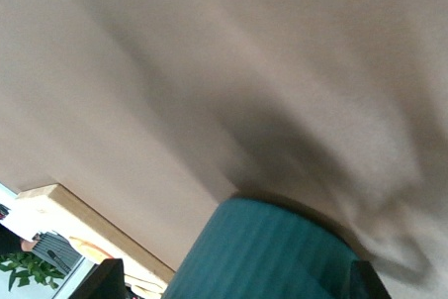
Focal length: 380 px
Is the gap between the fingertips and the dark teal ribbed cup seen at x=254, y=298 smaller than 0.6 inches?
no

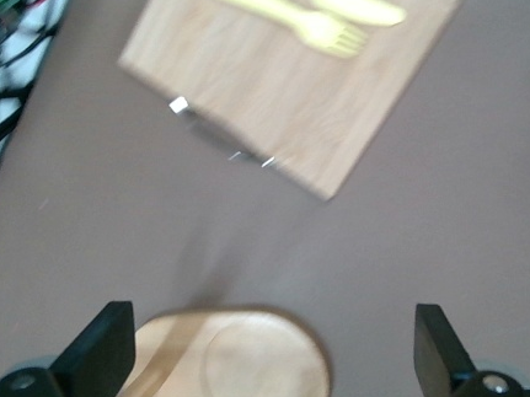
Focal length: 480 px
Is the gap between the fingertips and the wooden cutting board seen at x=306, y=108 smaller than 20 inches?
yes

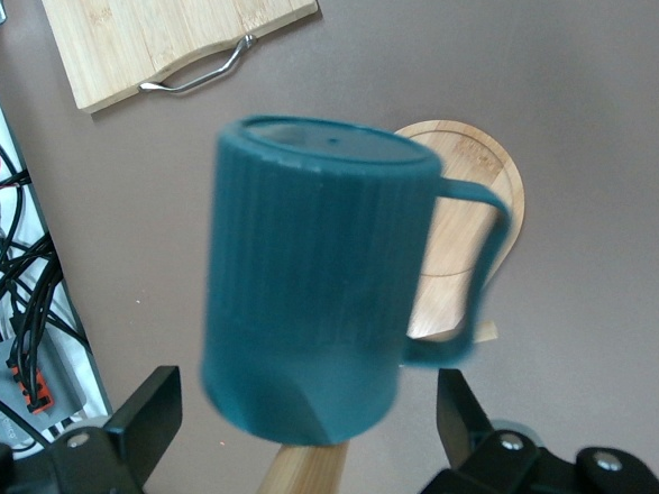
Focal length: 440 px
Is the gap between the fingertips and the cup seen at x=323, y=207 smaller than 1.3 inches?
no

